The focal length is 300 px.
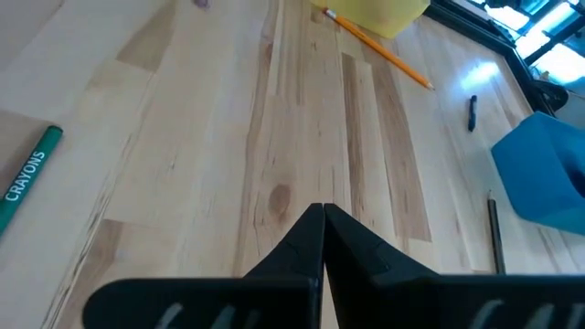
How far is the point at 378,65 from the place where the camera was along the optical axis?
1.284 feet

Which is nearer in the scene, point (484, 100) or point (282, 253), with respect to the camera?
point (282, 253)

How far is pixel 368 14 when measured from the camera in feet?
1.331

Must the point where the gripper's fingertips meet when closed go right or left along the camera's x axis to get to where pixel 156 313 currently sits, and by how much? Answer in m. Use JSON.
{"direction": "left", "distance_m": 0.028}

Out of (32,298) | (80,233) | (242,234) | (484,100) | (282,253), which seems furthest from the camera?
(484,100)

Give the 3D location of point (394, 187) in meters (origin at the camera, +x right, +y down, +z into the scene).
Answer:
(0.094, 0.022, 0.289)

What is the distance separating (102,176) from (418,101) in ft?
1.173

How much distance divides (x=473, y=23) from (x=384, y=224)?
57.0 cm

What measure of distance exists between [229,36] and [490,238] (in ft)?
1.131

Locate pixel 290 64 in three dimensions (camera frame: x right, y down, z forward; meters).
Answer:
(-0.008, -0.108, 0.317)

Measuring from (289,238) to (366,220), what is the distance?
192 mm

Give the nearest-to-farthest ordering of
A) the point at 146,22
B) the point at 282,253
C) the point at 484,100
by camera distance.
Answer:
the point at 282,253 < the point at 146,22 < the point at 484,100

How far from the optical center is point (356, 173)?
0.278m

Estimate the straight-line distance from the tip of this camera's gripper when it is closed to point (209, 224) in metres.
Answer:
0.116

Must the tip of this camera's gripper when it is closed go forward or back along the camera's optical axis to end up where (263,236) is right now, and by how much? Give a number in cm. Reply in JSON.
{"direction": "forward", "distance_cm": 10.1}

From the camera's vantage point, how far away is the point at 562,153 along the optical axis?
0.422m

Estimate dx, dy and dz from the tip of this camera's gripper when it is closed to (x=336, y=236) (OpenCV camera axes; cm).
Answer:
(0.0, 0.1, -2.8)

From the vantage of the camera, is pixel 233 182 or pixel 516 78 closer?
pixel 233 182

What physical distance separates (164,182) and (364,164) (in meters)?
0.178

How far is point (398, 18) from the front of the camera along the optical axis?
1.339ft

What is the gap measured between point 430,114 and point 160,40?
1.061 ft

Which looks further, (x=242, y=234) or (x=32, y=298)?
(x=242, y=234)

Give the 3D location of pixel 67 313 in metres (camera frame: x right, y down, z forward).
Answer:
(-0.117, 0.075, 0.148)

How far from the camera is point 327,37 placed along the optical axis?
0.375 metres

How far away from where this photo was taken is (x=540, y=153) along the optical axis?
33.5cm

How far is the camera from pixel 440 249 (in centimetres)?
27.4

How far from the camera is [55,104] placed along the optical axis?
196 mm
